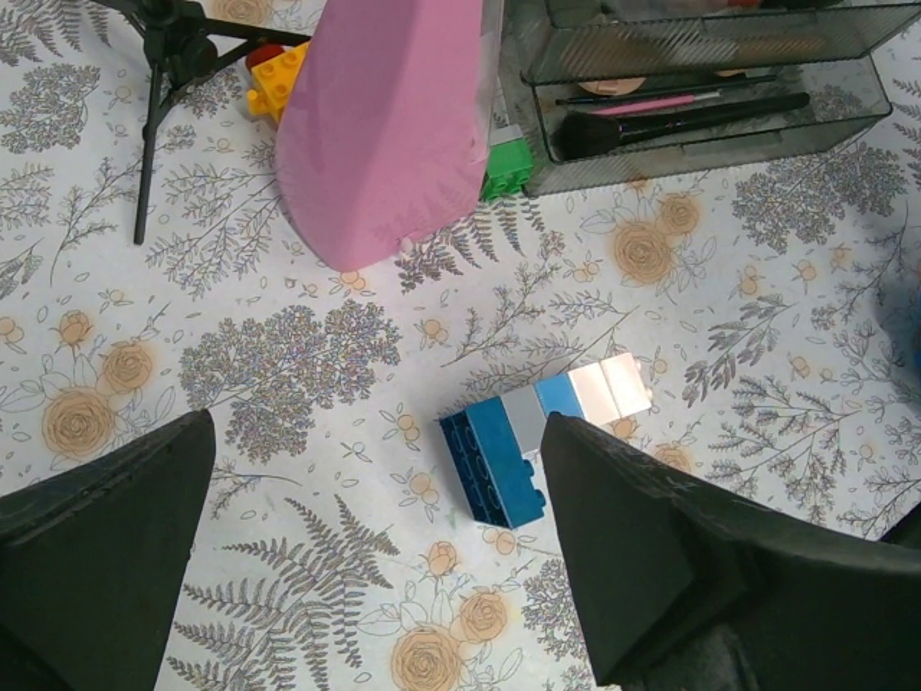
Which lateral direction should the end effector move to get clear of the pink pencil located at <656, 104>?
Left.
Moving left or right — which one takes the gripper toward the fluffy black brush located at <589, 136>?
Right.
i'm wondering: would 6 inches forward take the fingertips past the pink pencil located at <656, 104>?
No.
